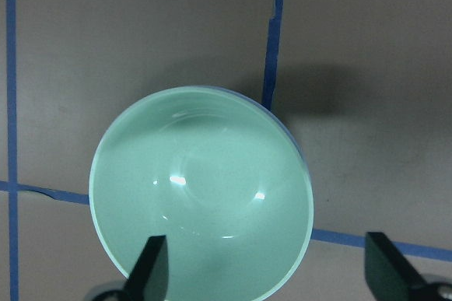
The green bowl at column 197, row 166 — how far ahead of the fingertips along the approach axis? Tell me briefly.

Close to 14.7 cm.

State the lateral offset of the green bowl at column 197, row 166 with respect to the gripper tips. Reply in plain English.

For the green bowl at column 197, row 166: 4.7 cm to the left.

